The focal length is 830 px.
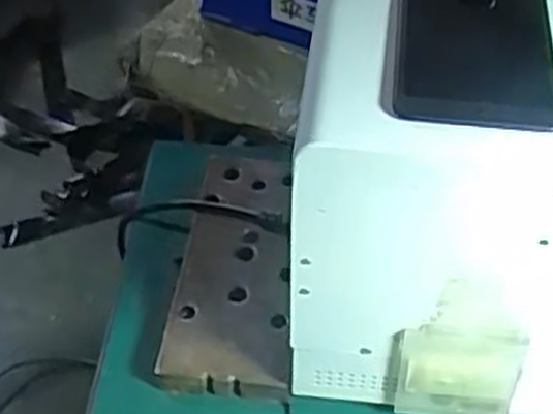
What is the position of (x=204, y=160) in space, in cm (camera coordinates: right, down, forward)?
(-7.0, -4.5, 81.2)

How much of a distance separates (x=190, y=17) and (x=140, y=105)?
906mm

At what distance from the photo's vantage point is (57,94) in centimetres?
232.0

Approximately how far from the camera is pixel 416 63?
66.2cm

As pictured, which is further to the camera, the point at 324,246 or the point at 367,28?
the point at 367,28

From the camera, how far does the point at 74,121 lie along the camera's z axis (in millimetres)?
2157

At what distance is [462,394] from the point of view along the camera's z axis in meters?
0.590

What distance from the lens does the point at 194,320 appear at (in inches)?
26.50

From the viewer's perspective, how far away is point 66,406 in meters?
1.577

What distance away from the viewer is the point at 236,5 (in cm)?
140.9

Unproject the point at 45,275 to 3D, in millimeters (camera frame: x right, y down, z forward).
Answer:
(-492, 146, 1817)

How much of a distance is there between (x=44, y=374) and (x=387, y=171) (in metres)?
1.338

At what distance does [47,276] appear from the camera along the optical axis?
1806 mm

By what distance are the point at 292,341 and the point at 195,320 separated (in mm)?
123

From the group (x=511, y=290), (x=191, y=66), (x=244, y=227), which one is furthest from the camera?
(x=191, y=66)

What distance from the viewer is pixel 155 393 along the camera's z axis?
0.648 meters

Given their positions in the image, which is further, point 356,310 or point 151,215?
point 151,215

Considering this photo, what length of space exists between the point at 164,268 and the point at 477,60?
1.049ft

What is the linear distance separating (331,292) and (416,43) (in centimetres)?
23.3

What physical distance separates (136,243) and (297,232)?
0.335m

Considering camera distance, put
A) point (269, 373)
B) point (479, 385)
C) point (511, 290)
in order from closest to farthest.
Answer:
point (511, 290) < point (479, 385) < point (269, 373)

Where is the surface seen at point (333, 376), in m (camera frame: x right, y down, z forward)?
(0.042, 0.123, 0.605)
